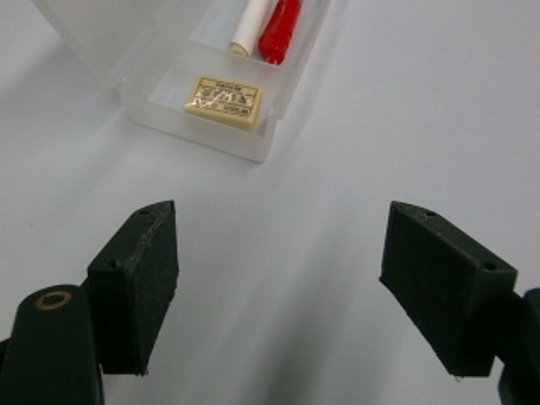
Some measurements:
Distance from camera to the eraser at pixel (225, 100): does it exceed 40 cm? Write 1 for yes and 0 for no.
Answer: 0
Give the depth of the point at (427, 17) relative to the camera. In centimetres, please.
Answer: It's roughly 22.7 cm from the lens.
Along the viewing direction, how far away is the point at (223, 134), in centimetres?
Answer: 16.3 cm or so.
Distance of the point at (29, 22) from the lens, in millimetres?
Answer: 202 mm from the camera.
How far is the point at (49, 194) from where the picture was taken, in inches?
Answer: Approximately 6.1 in.
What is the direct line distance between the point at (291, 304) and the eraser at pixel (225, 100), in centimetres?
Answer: 9.7 cm or so.
